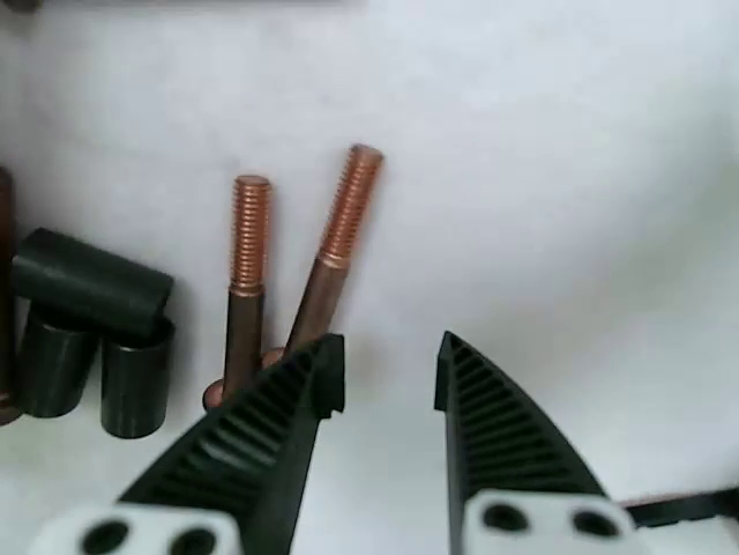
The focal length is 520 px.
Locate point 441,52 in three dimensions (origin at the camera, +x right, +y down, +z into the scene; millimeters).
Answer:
(17, -54, 126)

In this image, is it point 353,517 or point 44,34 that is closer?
point 44,34

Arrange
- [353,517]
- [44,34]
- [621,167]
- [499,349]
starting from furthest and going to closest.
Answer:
1. [353,517]
2. [499,349]
3. [621,167]
4. [44,34]

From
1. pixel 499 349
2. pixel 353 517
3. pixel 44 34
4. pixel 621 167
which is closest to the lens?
pixel 44 34

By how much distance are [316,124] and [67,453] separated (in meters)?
0.142

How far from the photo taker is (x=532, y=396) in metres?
0.179

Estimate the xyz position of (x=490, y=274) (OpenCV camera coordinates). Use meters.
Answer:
(0.036, -0.001, 0.156)

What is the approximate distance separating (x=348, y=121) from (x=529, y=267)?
0.069 metres

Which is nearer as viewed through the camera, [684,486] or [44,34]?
[44,34]

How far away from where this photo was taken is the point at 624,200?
0.484ft

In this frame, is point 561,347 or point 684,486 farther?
point 684,486

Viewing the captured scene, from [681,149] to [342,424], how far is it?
13.3cm

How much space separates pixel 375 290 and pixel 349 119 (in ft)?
0.167

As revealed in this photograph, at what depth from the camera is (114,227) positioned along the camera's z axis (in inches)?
5.61

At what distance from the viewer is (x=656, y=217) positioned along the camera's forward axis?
0.151 m

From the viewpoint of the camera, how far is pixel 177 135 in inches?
5.19

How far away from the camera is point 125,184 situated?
5.39 inches

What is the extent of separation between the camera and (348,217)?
5.41 inches

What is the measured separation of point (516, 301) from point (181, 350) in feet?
0.345

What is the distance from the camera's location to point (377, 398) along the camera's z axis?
0.578ft

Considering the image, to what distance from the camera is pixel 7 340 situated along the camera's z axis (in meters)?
0.147

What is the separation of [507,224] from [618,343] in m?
0.060

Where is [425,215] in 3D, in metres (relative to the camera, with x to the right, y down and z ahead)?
(0.016, -0.017, 0.146)
